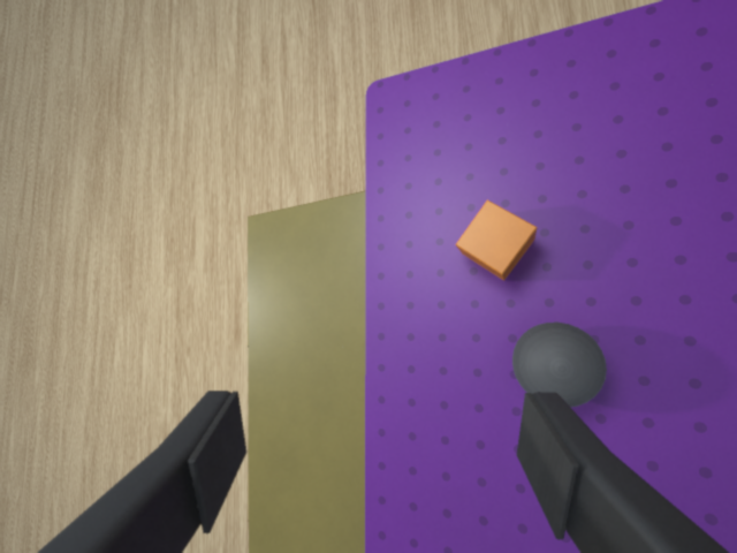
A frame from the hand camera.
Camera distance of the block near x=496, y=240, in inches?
Its depth is about 11.9 inches.
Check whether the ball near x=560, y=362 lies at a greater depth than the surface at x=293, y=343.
No.
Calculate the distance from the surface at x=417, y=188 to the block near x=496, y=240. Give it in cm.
Close to 12.0 centimetres.
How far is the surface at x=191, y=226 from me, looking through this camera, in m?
That's 1.807 metres.
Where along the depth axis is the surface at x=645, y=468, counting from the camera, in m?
0.283 metres from the camera.
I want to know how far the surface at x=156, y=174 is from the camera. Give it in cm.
Somewhere near 196.3 centimetres.
